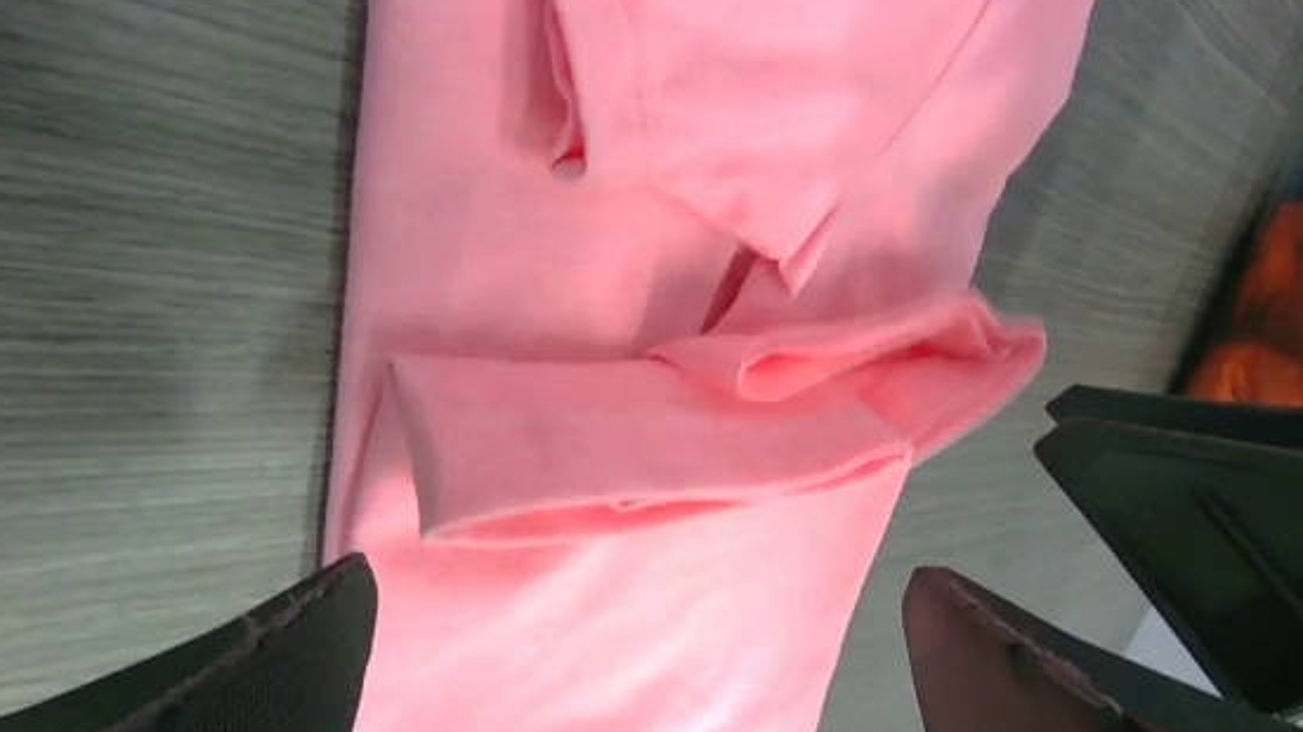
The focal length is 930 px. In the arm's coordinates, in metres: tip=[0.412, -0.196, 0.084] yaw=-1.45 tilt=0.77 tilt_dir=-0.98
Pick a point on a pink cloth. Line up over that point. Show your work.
Pink cloth: at (690, 149)
Going straight down, the gripper lands at: (531, 492)
Error right in the picture: about 0.056 m
Error up in the picture: about 0.050 m
Picture right, in the arm's axes = (cos(yaw), sin(yaw)) = (cos(-1.45), sin(-1.45)) = (0.121, -0.993)
Picture up, in the arm's axes = (-sin(yaw), cos(yaw)) = (0.993, 0.121)
Move = error right * picture right + error up * picture up = 0.056 * (0.121, -0.993) + 0.050 * (0.993, 0.121) = (0.056, -0.050) m
Target = tip + move = (0.412, -0.196) + (0.056, -0.050) = (0.468, -0.246) m
Length of the move = sqrt(0.056^2 + (-0.050)^2) = 0.075 m
Lined up already (within 0.02 m)? 0.075 >= 0.02, so no
